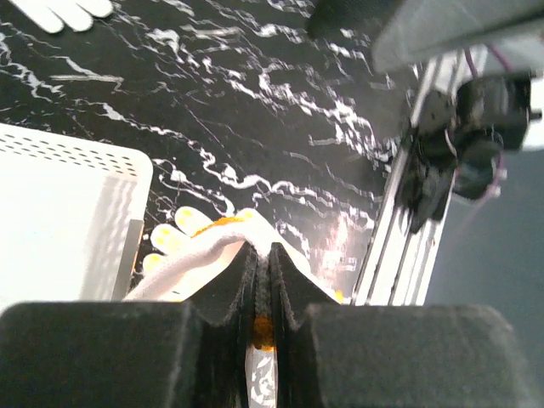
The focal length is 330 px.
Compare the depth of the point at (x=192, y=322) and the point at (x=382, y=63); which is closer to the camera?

the point at (x=192, y=322)

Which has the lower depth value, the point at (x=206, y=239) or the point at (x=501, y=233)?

the point at (x=206, y=239)

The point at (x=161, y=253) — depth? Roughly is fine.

38 cm

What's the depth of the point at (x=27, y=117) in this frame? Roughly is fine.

38 cm

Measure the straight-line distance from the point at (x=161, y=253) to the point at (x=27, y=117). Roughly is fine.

22 cm

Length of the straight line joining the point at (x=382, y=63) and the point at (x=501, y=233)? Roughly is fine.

47 cm

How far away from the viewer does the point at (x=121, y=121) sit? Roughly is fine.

40 cm

